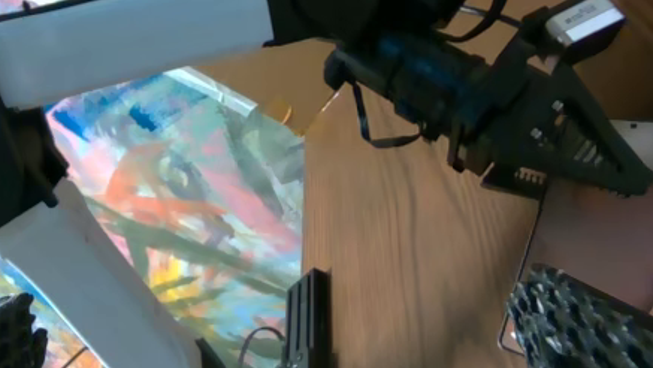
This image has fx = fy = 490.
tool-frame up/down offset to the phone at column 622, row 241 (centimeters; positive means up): -10
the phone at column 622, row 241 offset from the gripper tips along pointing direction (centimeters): 17
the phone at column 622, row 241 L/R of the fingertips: right
